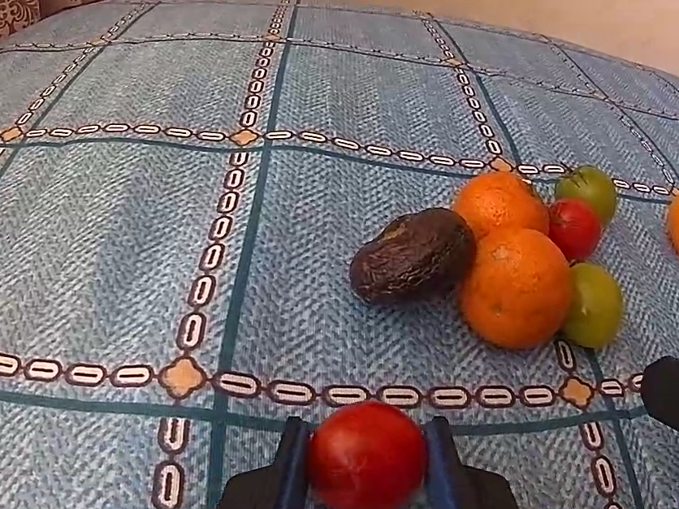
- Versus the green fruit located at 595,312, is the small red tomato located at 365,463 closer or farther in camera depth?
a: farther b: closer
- b: closer
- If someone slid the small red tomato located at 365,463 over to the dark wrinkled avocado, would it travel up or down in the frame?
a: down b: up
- b: up
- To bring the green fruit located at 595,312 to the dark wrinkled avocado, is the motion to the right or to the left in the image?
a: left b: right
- a: left
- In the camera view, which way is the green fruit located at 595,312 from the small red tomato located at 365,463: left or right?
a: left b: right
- b: right
